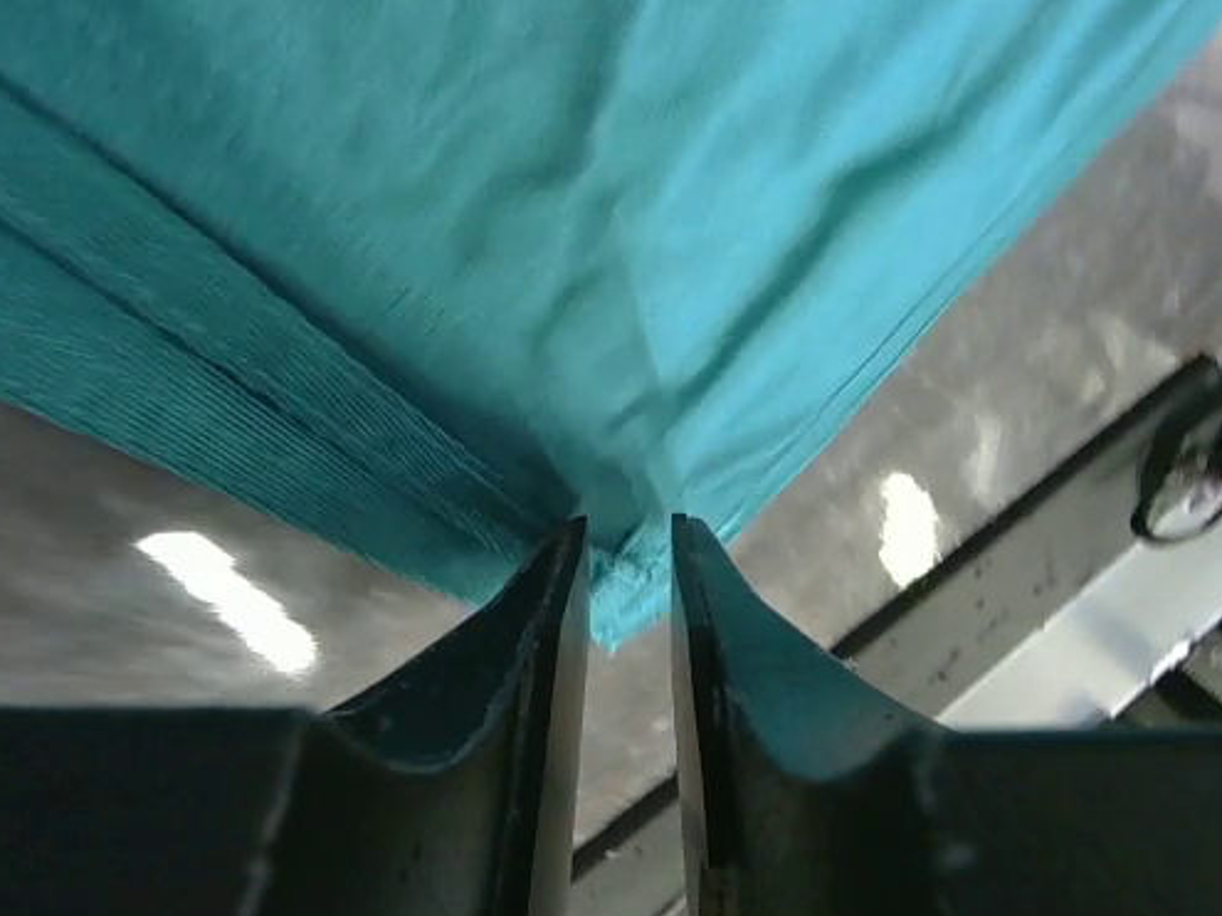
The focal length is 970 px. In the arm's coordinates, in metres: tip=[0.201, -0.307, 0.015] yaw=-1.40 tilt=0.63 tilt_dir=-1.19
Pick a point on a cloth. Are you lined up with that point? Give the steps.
Cloth: pixel (438, 186)
Spot straight below the gripper: (603, 514)
Error right in the image ≈ -0.018 m
Error up in the image ≈ 0.063 m
Image right, in the arm's axes = (cos(yaw), sin(yaw)) = (cos(-1.40), sin(-1.40)) = (0.170, -0.985)
Image up, in the arm's axes = (-sin(yaw), cos(yaw)) = (0.985, 0.170)
Move = error right * image right + error up * image up = -0.018 * (0.170, -0.985) + 0.063 * (0.985, 0.170) = (0.059, 0.028) m
Target = tip + move = (0.201, -0.307) + (0.059, 0.028) = (0.260, -0.279) m
Distance to move = sqrt(0.059^2 + 0.028^2) = 0.065 m
Lined up (within 0.02 m)? 0.065 >= 0.02, so no
